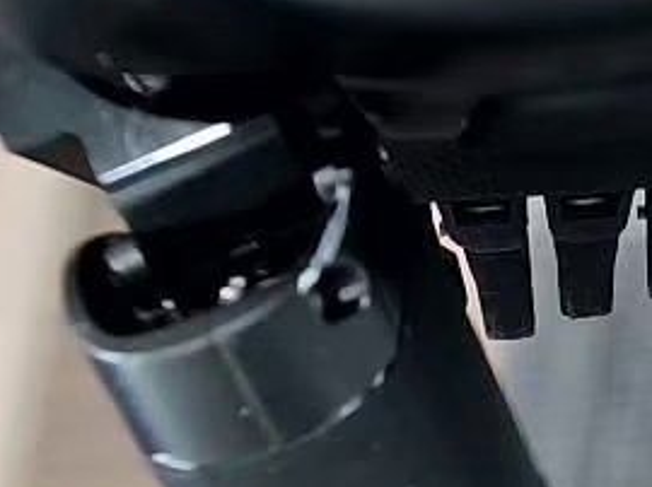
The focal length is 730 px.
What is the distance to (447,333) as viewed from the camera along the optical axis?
7.5 cm

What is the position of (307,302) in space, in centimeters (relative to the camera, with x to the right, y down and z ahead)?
(-0.2, 0.5, 6.8)

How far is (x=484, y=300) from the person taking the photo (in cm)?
14.0

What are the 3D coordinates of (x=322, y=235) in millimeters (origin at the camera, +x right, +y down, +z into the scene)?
(0, -1, 69)

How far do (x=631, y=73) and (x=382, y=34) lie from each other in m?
0.018

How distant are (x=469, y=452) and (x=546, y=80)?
40 mm

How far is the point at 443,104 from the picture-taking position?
0.196ft

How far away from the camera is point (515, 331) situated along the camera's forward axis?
0.471ft

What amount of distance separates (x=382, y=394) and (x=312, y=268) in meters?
0.014

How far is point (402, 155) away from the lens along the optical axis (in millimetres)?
67

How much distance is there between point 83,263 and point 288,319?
0.80 inches

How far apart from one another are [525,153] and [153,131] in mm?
31

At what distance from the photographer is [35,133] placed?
7.2 cm

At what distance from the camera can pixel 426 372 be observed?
7.3cm

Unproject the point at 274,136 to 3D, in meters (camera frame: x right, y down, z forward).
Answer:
(-0.004, -0.009, 0.066)

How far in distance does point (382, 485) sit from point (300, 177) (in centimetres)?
3.2

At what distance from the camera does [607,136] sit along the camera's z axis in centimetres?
6.0

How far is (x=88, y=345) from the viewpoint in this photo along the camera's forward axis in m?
0.071
